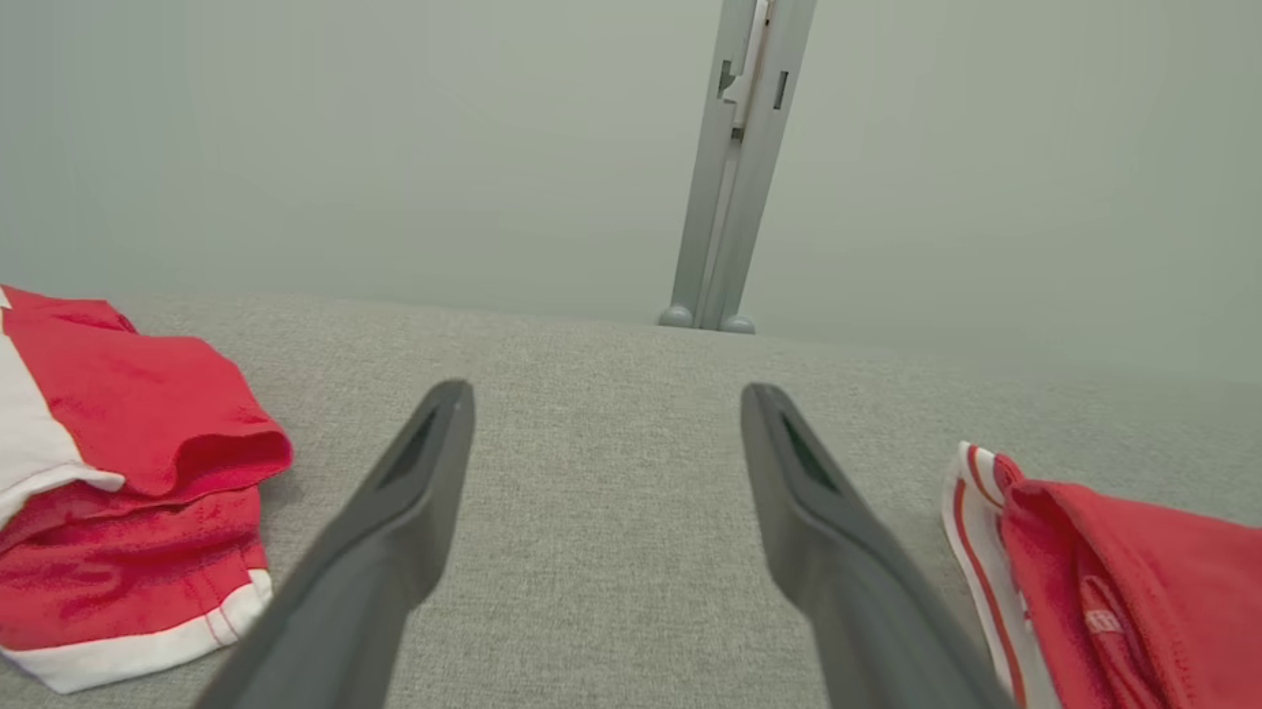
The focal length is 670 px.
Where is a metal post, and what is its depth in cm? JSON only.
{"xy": [749, 173], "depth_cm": 69.5}
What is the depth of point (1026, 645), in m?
0.228
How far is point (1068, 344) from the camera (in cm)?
80.7
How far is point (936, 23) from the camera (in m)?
0.621
